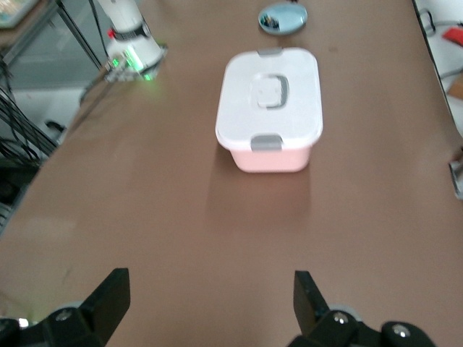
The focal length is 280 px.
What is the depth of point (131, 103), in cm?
100.1
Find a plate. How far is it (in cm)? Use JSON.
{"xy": [282, 18], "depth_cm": 107.9}
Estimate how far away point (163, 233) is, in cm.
70.0
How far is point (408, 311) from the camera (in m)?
0.520
